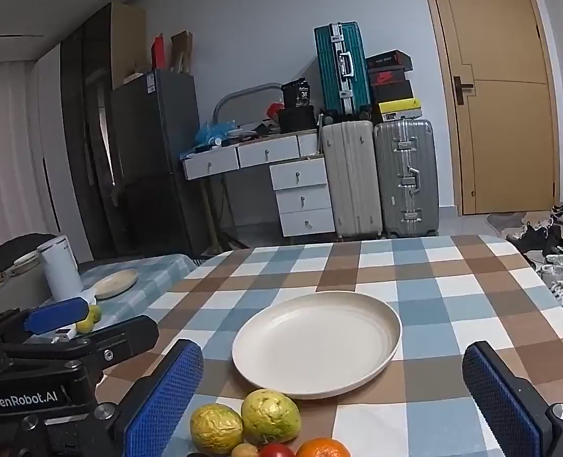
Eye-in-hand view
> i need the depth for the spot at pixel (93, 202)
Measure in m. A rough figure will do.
2.61
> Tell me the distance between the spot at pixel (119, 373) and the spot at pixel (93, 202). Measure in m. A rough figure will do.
2.77
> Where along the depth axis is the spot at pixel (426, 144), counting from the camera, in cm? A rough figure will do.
163
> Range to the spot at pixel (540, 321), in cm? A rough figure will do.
28
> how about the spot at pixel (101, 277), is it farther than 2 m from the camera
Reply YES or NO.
NO.
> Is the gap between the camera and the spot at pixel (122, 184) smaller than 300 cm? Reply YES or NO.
YES.
